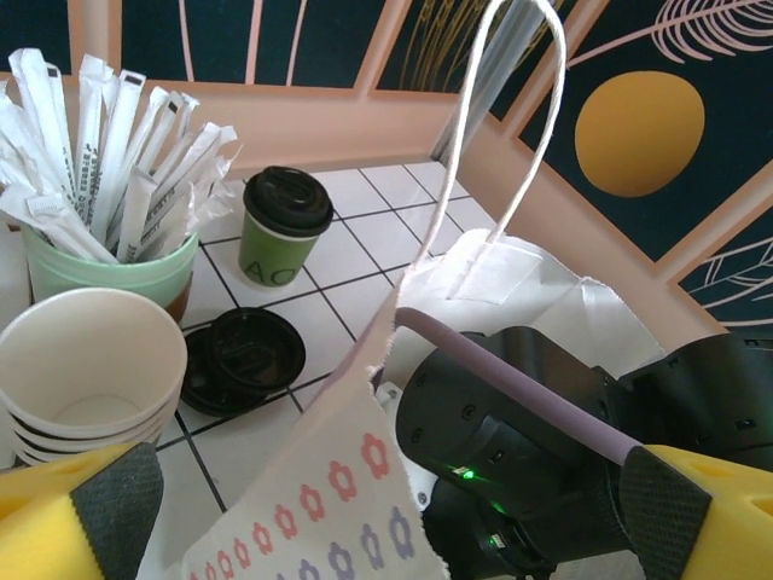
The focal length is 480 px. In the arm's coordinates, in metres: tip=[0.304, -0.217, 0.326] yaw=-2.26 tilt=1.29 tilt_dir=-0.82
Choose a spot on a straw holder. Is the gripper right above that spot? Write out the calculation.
Straw holder: at (109, 271)
Going straight down, the gripper lands: below the image
Offset right in the image: about -0.116 m
Offset up in the image: about 0.172 m
Image right, in the arm's axes = (cos(yaw), sin(yaw)) = (cos(-2.26), sin(-2.26)) = (-0.636, -0.772)
Image up, in the arm's axes = (-sin(yaw), cos(yaw)) = (0.772, -0.636)
Move = offset right * image right + offset up * image up = -0.116 * (-0.636, -0.772) + 0.172 * (0.772, -0.636) = (0.207, -0.020) m
Goal = tip + move = (0.304, -0.217) + (0.207, -0.020) = (0.511, -0.237) m
Distance to move = sqrt(0.207^2 + (-0.020)^2) = 0.208 m
Lined up (within 0.02 m)? 0.208 >= 0.02, so no
